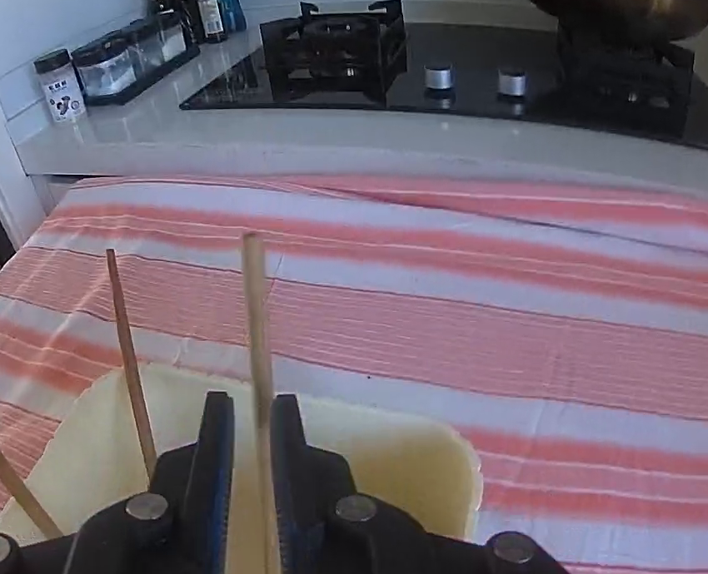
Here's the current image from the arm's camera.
Depth-wise, how much farther is the point at (529, 116) than the point at (585, 340), in inches? Answer: 6.5
What's the distance from my viewpoint to the point at (643, 406), in inches? Answer: 12.1
How far off is the point at (236, 198) from whoever took this picture, in inches? Answer: 19.9
